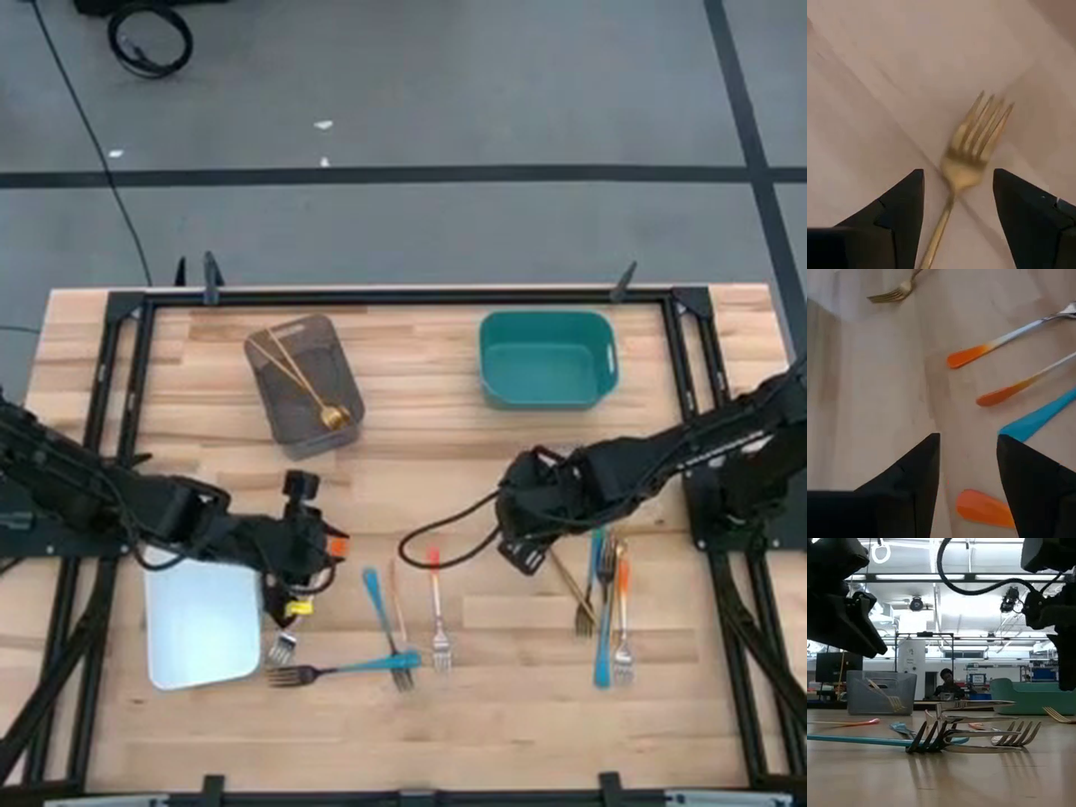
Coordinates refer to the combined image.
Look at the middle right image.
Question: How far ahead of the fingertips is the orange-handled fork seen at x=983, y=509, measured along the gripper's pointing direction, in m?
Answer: Around 0.043 metres

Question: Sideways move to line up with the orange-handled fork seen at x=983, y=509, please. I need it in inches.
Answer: Right by 0.5 inches

